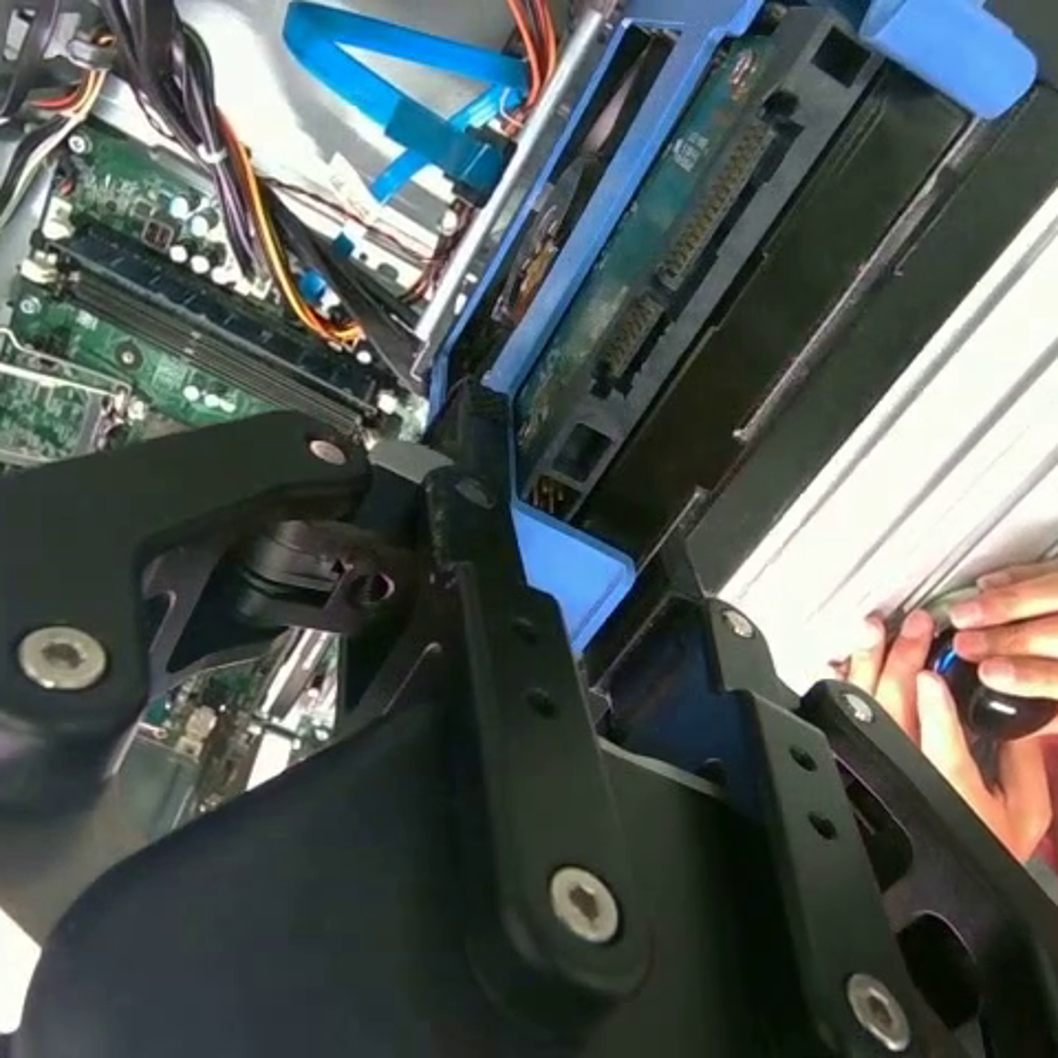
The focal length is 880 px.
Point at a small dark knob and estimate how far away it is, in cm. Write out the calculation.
Position in the image: (992, 715)
Edges: (934, 661), (1033, 731)
Span in the image = sqrt((1033 - 934)**2 + (731 - 661)**2) = 121 px
True span ~ 5.6 cm
Depth = focal length * true span / span in the image = 880 * 5.6 / 121 = 40.7 cm
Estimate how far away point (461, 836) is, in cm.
7.2
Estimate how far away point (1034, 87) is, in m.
0.181
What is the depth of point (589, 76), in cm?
20.0
